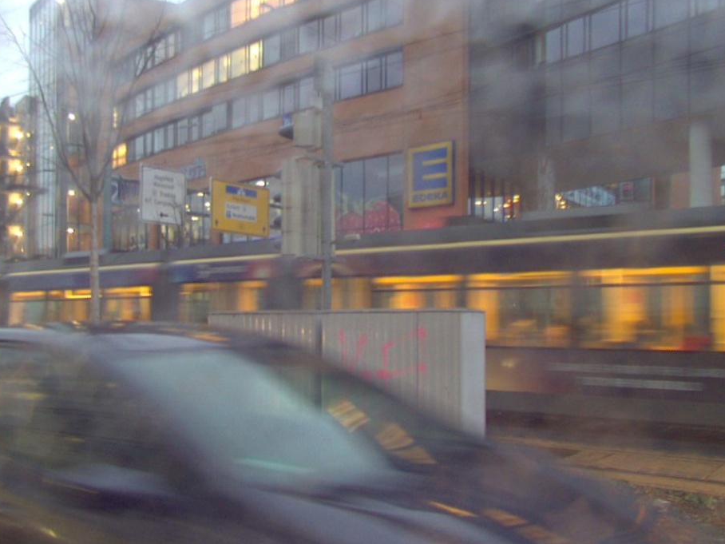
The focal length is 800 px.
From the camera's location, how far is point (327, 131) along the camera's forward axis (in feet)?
30.4

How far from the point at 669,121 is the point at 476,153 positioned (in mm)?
10384

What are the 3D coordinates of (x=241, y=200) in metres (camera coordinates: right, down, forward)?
(-5.21, -2.97, 33.62)

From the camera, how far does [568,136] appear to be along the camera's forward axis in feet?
130

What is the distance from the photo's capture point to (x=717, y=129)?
124 feet

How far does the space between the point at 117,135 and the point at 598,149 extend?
35.9 m

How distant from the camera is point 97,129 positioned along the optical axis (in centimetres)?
800

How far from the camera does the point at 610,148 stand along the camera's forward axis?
41.0 metres

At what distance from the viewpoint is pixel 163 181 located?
1178 inches

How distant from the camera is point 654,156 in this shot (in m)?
43.1

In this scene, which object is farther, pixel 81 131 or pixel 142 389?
pixel 81 131

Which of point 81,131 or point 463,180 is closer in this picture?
point 81,131

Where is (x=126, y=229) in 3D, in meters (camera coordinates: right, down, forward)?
(-18.34, -3.23, 59.94)

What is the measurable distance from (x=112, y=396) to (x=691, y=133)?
38021mm

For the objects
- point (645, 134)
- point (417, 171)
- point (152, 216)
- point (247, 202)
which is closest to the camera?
point (152, 216)

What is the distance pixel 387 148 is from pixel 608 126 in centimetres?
1062

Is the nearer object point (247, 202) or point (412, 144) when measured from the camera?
point (247, 202)

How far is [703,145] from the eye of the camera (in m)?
35.2

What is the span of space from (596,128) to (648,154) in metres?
5.51

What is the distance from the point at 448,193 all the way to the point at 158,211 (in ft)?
52.4

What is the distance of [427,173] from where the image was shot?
4091 cm

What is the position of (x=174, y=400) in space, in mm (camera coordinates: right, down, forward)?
(-1015, 671, 4152)

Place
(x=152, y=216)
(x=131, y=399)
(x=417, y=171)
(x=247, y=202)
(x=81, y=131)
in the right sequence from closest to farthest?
1. (x=131, y=399)
2. (x=81, y=131)
3. (x=152, y=216)
4. (x=247, y=202)
5. (x=417, y=171)
